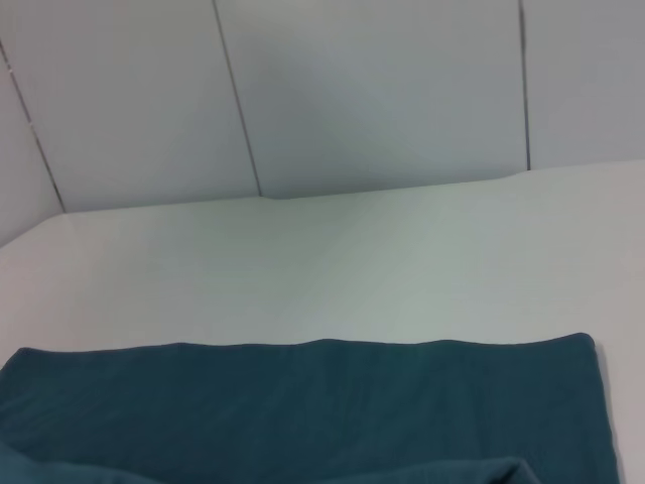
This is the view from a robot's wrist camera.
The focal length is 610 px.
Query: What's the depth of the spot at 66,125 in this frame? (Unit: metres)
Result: Around 1.01 metres.
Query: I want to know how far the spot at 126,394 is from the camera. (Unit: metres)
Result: Roughly 0.52 metres from the viewpoint.
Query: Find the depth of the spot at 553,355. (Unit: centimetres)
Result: 46 centimetres or so.
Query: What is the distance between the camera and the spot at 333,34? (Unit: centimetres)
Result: Maybe 81 centimetres.
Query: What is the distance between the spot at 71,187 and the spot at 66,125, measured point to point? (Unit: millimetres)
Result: Roughly 112 millimetres.
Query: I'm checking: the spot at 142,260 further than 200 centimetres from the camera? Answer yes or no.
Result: No
